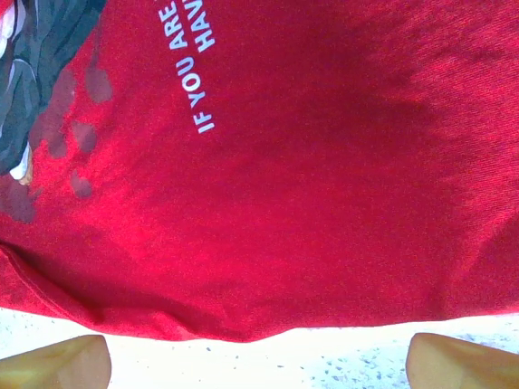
Operator: Is the red hem @ <251, 321> less than 17 centimetres from where the fingers end?
Robot: Yes.
